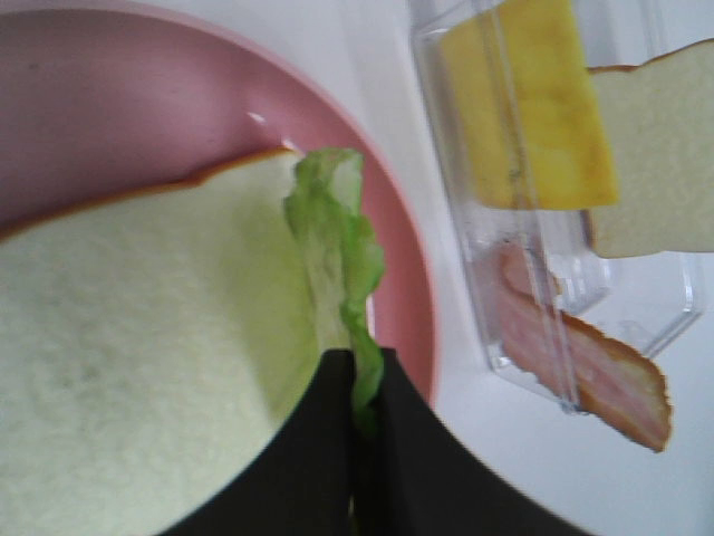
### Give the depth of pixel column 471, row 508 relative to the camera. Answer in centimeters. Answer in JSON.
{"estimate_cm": 6.4}

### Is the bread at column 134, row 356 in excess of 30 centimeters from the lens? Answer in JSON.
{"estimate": false}

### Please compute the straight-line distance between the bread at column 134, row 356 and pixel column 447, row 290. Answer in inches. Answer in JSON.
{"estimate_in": 6.2}

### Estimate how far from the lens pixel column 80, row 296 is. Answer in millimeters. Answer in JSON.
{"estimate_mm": 149}

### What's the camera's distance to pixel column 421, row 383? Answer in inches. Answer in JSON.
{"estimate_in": 8.7}

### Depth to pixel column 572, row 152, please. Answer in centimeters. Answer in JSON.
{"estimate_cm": 20.4}

